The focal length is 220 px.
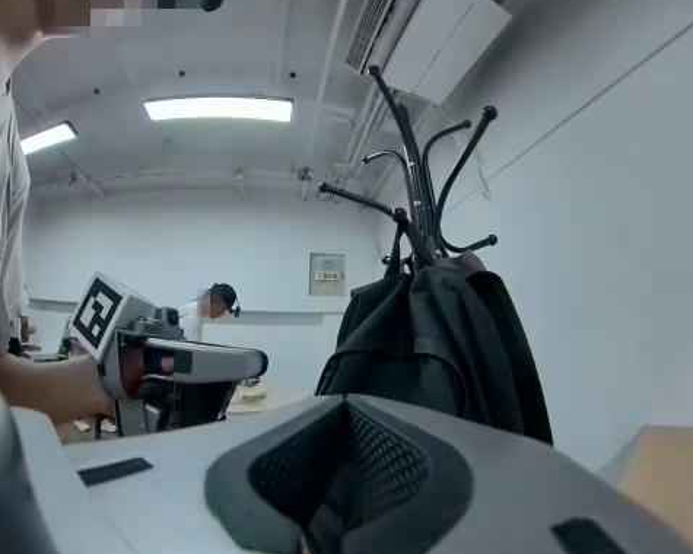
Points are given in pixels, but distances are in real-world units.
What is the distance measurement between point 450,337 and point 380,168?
2.780m

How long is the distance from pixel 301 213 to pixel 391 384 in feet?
9.350

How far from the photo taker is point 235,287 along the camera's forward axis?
2372mm

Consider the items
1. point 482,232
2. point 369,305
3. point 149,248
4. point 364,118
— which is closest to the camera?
point 369,305

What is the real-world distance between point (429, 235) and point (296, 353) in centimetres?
238.2

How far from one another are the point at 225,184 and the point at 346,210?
5.444ft

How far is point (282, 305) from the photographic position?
247.2cm

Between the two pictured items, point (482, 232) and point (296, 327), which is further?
point (296, 327)

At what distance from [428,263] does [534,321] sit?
1120 millimetres

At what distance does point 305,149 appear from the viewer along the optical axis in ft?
7.575

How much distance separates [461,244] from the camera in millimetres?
1509

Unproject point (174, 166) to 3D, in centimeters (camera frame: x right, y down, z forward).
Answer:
(-212.0, -138.9, 218.5)

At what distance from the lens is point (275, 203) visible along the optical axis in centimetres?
277.0

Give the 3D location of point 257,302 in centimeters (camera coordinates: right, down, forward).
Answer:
(-101.7, 28.5, 240.2)

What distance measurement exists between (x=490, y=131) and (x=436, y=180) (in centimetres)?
63.6

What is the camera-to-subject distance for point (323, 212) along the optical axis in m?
2.931

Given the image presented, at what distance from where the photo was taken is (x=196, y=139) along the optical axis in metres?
1.971

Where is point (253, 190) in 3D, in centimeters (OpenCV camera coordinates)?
(-123.8, -116.5, 272.6)

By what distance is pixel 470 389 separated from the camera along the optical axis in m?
0.167

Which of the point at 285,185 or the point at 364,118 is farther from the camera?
the point at 285,185

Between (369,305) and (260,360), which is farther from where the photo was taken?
(369,305)

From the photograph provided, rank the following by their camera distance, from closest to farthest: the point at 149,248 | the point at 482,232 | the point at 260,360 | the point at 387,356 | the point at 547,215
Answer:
the point at 260,360 → the point at 387,356 → the point at 547,215 → the point at 482,232 → the point at 149,248

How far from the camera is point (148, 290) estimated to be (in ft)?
6.805
